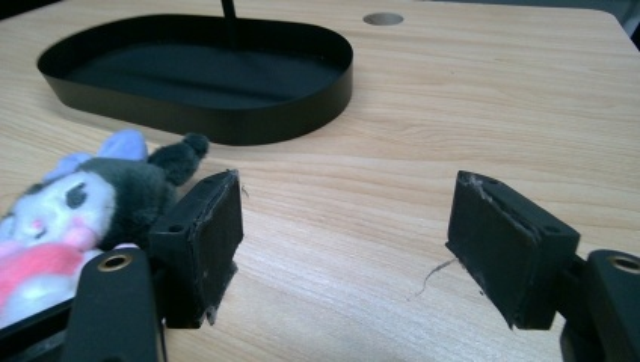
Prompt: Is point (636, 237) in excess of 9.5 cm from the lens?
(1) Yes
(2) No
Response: 1

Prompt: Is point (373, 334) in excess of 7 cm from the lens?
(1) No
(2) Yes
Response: 2

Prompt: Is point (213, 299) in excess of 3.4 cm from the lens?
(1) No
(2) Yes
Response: 2

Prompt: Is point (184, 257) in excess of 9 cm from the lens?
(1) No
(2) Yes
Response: 1

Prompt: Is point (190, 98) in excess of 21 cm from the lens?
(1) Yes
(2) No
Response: 1

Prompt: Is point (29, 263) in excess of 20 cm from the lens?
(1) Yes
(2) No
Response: 2

